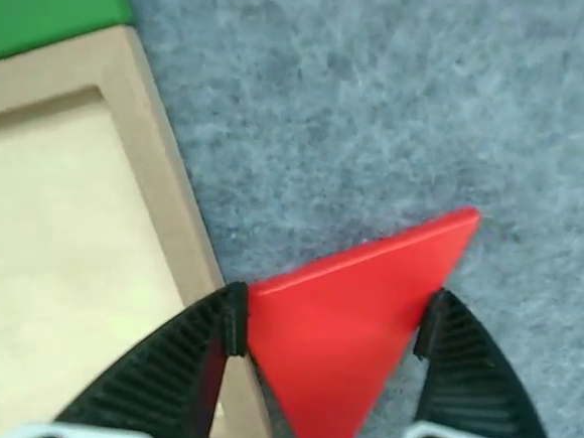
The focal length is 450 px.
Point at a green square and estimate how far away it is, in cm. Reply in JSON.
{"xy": [12, 10], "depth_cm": 9.3}
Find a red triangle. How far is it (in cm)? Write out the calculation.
Position in the image: (334, 322)
Endpoints: (292, 273), (409, 341)
Size in pixels = √((409 - 292)² + (341 - 273)²) = 135 px
Actual size ≈ 3.8 cm
Distance = focal length · actual size / size in pixels = 450 · 3.8 / 135 = 12.7 cm
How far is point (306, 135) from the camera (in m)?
0.110
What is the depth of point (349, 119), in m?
0.108
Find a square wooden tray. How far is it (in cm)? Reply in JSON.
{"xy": [75, 245], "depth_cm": 12.1}
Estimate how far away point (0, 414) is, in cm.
14.3
